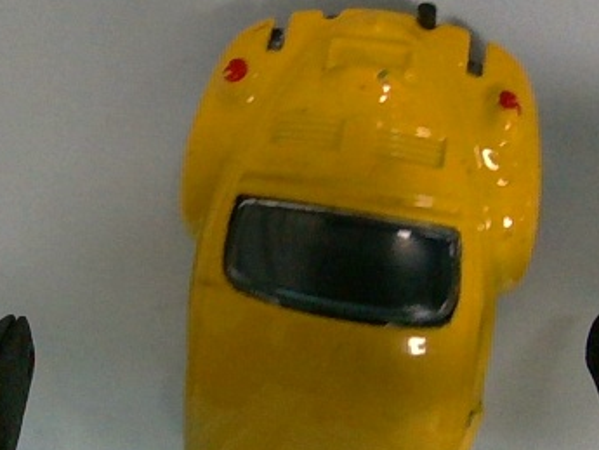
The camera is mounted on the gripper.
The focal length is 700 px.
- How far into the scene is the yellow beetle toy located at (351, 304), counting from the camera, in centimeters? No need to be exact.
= 8
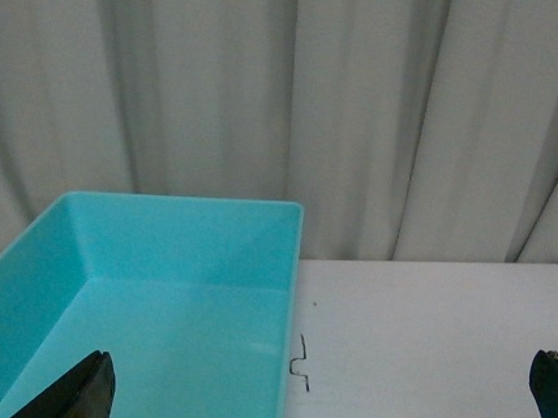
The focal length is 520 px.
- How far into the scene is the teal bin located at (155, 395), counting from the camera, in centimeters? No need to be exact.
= 41
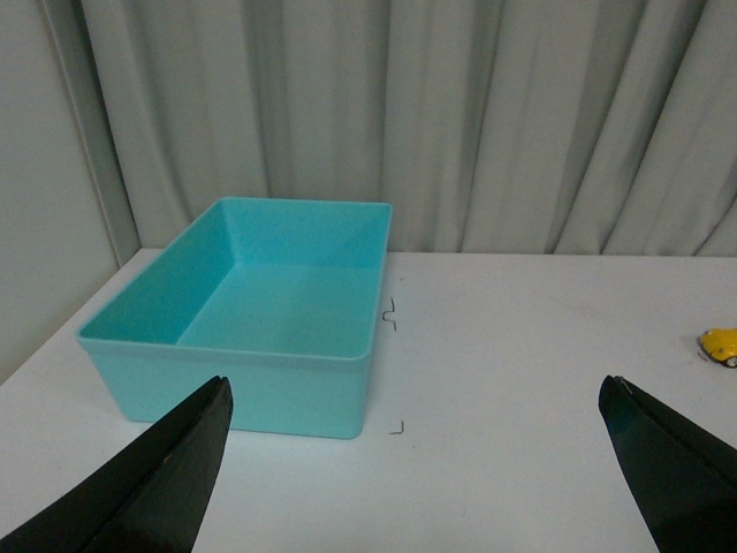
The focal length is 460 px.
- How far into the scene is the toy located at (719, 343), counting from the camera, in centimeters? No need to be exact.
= 50
